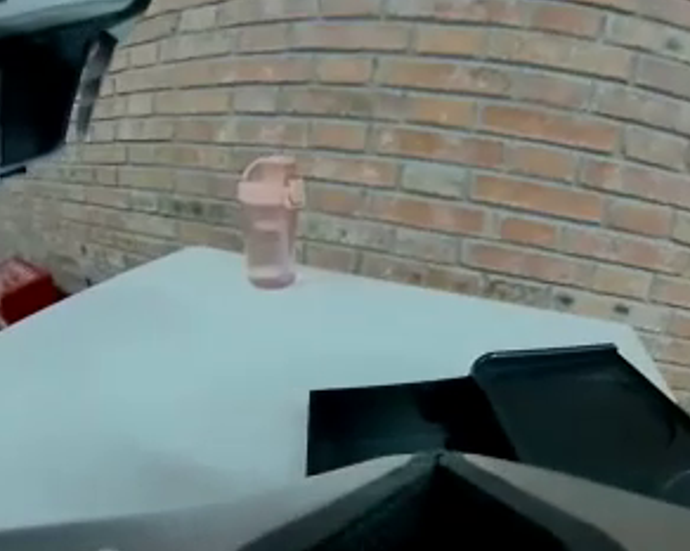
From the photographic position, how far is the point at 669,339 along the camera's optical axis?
0.49 metres

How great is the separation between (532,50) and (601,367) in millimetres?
501

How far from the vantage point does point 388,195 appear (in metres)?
0.64

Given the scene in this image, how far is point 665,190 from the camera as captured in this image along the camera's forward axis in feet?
1.40

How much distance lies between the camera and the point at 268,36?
638 mm

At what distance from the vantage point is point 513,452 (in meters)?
0.18

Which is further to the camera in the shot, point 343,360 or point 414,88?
point 414,88

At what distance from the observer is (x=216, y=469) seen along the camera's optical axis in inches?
10.18

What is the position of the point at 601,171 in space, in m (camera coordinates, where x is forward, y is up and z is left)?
(0.468, 0.176, -0.408)

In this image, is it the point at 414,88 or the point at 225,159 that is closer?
the point at 414,88

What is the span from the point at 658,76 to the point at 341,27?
21.57 inches

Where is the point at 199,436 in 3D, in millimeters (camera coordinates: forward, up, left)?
(290, -132, 126)

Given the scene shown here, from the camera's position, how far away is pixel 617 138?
440 millimetres

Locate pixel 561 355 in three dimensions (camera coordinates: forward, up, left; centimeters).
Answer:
(24.3, -6.5, -16.8)

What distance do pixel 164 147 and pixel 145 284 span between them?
433 millimetres

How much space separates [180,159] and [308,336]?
61.8 cm

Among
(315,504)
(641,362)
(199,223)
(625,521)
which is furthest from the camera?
(199,223)

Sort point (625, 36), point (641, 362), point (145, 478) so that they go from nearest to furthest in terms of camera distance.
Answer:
point (145, 478), point (641, 362), point (625, 36)

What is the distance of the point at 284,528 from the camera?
6.9cm

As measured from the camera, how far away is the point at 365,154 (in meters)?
0.64

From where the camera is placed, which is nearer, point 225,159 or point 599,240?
point 599,240

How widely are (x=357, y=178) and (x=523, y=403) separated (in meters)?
0.52

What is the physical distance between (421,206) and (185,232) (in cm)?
59.1
